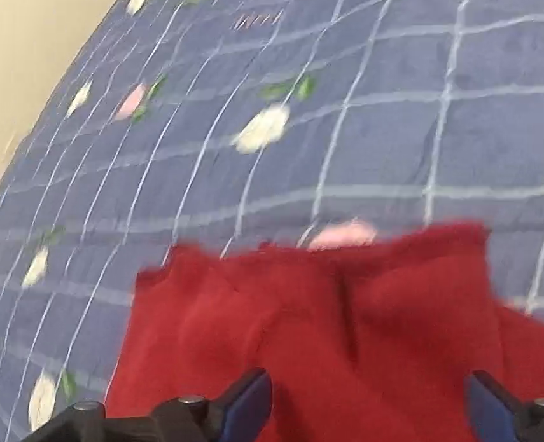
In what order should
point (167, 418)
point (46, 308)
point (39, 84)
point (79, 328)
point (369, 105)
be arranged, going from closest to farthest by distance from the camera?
point (167, 418), point (369, 105), point (79, 328), point (46, 308), point (39, 84)

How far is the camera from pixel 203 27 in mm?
536

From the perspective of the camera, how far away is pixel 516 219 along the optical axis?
0.216m

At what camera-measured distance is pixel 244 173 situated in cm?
35.2

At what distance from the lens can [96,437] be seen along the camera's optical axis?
78 mm

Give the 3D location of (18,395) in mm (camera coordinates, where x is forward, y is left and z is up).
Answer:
(380, 246, -152)

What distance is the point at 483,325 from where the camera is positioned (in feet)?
0.515

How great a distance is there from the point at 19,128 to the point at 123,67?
984 millimetres

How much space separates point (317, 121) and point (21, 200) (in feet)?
1.442

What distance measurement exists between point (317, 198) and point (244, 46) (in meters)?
0.244

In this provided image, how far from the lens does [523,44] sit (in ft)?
0.887

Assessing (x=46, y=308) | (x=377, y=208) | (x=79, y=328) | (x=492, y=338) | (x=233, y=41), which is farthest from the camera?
(x=233, y=41)

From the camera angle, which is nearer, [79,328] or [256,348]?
[256,348]

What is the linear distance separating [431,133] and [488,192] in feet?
0.188

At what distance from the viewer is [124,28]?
69.9 centimetres

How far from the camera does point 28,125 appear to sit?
1.391 metres

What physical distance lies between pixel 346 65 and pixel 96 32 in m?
0.627

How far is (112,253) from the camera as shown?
39.7cm

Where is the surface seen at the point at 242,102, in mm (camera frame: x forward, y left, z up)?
(406, 28, 103)

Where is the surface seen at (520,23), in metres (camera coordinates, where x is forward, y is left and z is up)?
(0.281, -0.166, 0.145)

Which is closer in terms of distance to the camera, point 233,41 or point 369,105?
point 369,105

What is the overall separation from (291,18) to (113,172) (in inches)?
9.12

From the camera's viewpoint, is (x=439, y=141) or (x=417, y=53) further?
(x=417, y=53)
